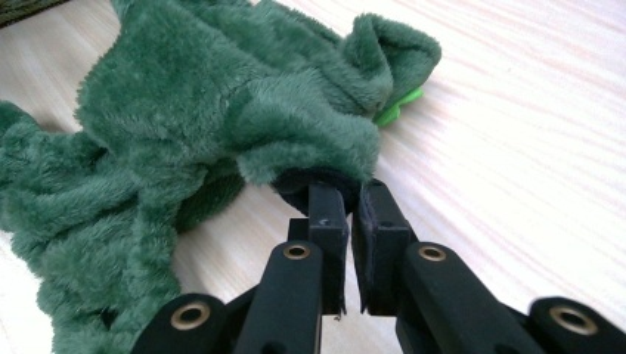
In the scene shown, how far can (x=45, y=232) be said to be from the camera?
139mm

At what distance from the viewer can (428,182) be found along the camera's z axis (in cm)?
18.4

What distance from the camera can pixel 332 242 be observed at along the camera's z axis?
7.4 centimetres

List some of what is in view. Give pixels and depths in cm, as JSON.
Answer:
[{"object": "bright green tag", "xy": [390, 115], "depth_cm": 19.6}, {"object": "garment", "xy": [183, 95], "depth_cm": 13.2}]

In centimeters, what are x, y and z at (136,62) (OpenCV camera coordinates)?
(-6.6, -4.3, 11.9)

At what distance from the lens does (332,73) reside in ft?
0.480

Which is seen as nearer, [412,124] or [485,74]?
[412,124]

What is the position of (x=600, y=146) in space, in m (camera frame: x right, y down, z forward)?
(0.172, -0.018, 0.191)

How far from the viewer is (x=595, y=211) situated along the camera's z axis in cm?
17.0

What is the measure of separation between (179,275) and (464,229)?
149 millimetres

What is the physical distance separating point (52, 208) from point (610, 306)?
0.837ft

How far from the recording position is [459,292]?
57 millimetres

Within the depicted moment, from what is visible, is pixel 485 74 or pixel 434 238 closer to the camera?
pixel 434 238

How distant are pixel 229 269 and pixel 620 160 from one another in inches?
9.05

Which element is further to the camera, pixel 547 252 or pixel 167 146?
pixel 547 252

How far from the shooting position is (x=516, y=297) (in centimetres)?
15.0

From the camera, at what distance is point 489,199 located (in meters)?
0.176

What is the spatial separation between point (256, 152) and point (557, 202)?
0.166m
